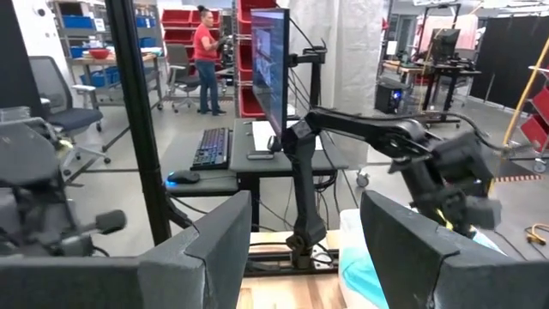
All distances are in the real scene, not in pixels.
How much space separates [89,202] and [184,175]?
1.889 metres

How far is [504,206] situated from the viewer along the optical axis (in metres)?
2.502

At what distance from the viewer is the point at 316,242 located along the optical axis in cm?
70.7

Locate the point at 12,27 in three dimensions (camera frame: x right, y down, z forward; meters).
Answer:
(-2.016, -0.983, 2.108)

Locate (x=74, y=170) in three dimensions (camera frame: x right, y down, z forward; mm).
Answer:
(-2135, 151, 2903)

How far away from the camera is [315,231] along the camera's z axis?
27.70 inches

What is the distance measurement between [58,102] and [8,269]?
3737mm

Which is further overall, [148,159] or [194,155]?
[194,155]

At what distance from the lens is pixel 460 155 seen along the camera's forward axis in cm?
40.3

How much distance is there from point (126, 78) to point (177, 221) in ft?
1.109

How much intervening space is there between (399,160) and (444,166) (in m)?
0.068

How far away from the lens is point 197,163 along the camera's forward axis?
1145mm

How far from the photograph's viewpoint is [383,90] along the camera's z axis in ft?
14.899

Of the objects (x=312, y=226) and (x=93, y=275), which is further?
(x=312, y=226)

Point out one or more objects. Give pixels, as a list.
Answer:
- person [208,59]

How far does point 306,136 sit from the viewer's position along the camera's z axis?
627mm

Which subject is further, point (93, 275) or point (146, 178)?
point (146, 178)

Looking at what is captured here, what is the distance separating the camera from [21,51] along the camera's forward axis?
2171mm
